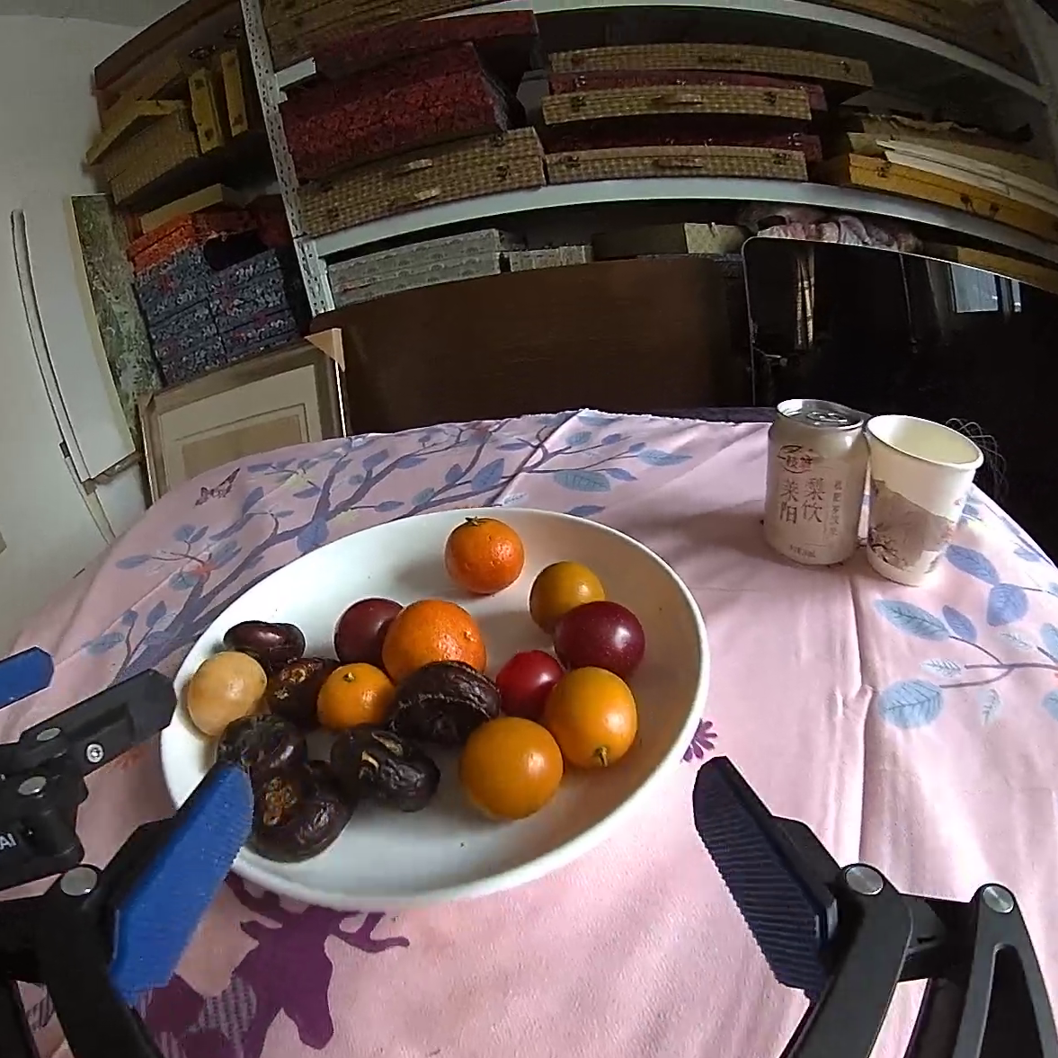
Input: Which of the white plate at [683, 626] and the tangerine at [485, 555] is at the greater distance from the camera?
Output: the tangerine
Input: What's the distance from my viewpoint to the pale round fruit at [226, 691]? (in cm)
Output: 23 cm
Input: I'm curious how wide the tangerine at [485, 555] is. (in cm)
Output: 5 cm
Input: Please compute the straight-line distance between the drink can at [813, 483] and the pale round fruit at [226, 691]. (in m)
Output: 0.32 m
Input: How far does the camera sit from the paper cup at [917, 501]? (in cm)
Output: 22 cm
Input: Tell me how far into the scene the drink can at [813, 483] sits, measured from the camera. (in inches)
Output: 10 in
